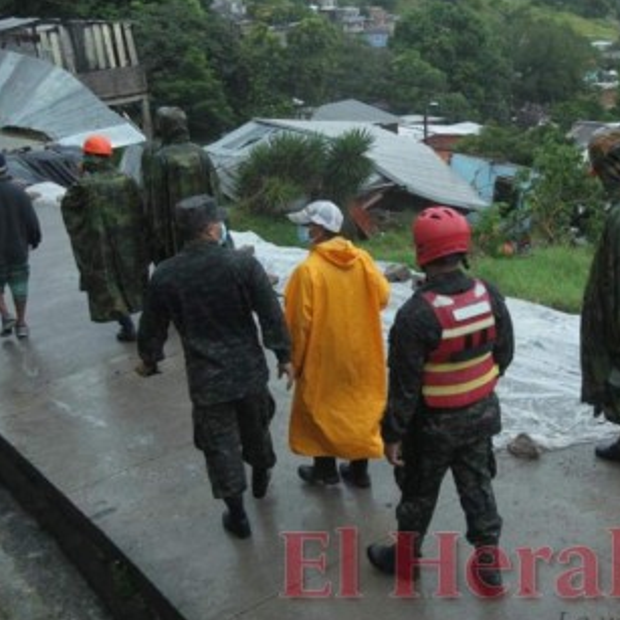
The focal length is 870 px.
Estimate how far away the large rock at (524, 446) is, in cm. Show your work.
Endpoints: (506, 447), (541, 447)
True size ≈ 17.2 cm
Apparent size = 541 - 506 = 35 px
Depth = focal length · true size / apparent size = 870 · 17.2 / 35 = 427.5 cm
